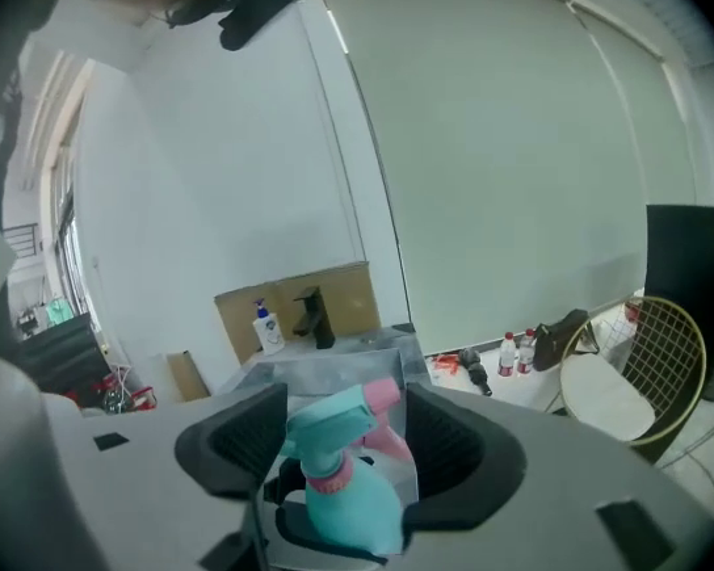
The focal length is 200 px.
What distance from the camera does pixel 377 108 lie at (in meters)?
0.616

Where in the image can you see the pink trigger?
(381, 402)

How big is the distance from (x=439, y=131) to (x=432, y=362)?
0.991 metres

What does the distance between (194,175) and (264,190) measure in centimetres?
34.6

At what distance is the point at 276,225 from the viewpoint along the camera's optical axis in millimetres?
597

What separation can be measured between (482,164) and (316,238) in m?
0.697

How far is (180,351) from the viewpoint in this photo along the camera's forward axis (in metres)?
0.797

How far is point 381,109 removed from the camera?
0.616 metres

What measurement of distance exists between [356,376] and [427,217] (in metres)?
0.606

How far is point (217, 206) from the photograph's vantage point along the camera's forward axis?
23.48 inches

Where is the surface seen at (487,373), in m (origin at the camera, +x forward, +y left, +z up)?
(0.678, -0.522, -0.347)

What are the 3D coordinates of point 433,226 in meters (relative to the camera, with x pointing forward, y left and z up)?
(0.720, -0.295, 0.225)

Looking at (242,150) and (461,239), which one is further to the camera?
(461,239)

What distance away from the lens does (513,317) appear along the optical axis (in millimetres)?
781

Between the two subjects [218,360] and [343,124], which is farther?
[218,360]

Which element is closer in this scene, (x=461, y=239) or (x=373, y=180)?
(x=373, y=180)

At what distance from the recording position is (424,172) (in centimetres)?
67.0

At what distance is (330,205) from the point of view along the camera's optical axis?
56.9cm
